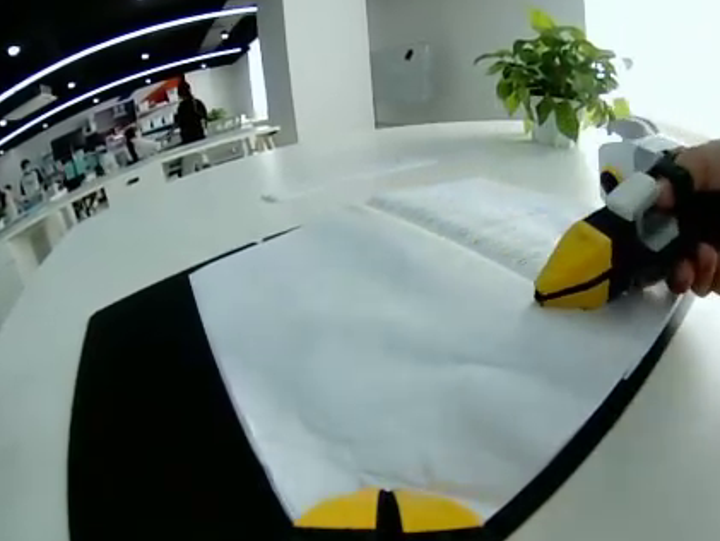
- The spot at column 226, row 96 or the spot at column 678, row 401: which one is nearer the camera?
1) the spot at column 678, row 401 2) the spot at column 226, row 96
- 1)
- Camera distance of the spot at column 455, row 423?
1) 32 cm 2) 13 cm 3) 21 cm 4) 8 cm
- 2)
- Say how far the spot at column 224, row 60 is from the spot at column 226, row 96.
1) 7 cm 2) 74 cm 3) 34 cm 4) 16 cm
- 2)
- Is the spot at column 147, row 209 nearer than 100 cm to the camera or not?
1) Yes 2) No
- 1)
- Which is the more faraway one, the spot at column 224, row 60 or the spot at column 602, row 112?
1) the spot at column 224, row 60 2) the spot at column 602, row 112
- 1)
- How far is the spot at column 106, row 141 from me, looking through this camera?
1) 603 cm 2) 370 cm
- 2)
